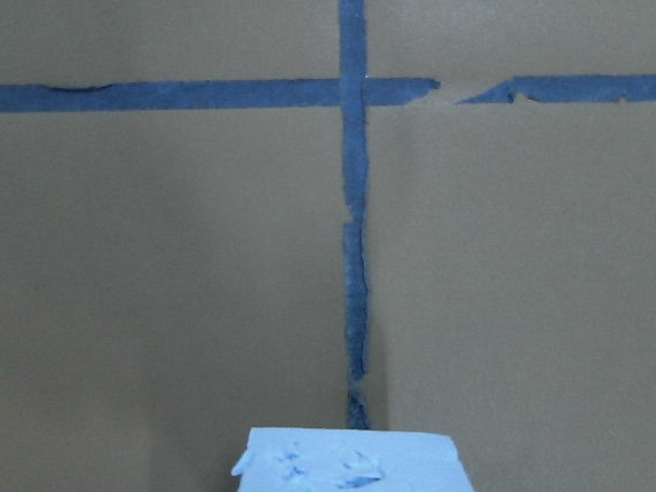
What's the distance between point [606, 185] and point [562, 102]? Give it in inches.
roughly 1.4 in

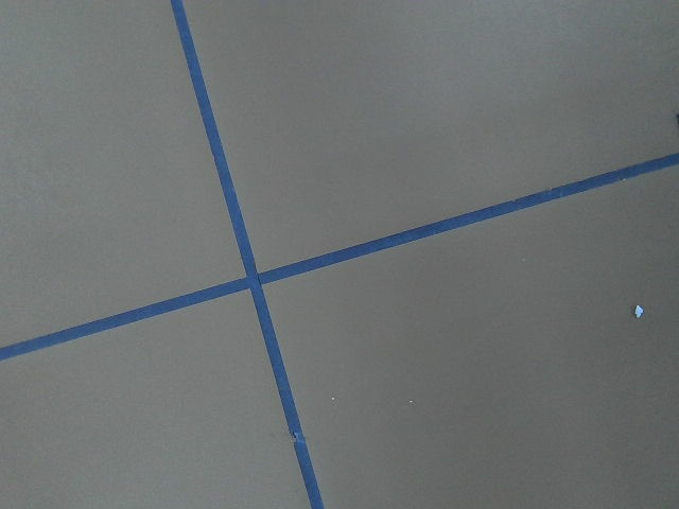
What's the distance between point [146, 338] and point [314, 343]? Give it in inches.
roughly 5.6 in

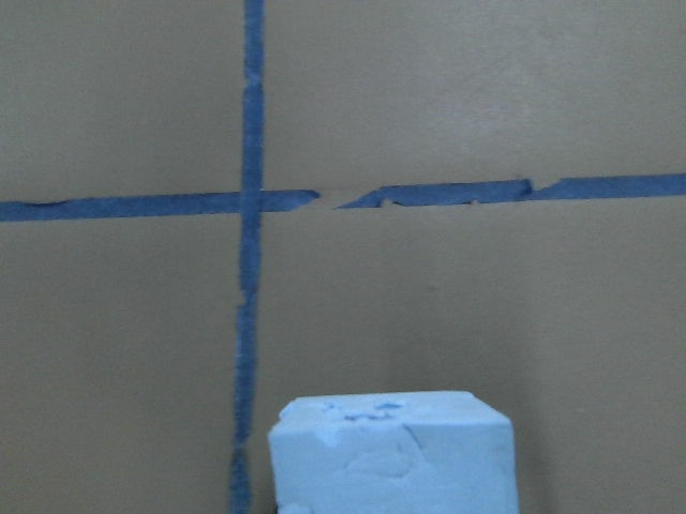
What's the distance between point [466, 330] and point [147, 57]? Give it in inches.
roughly 8.0 in

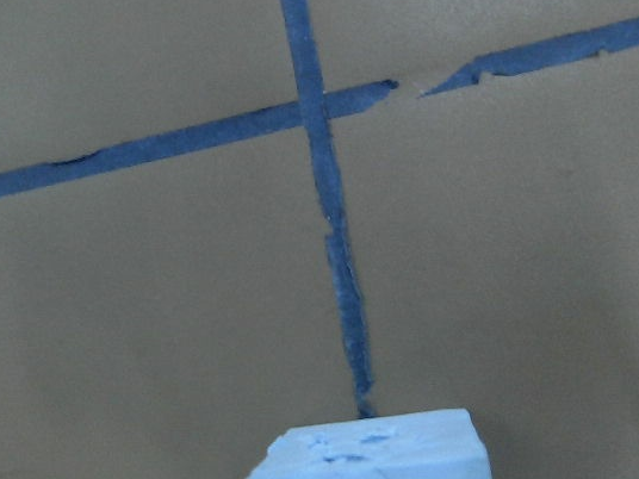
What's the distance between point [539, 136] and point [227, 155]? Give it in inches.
roughly 4.4 in

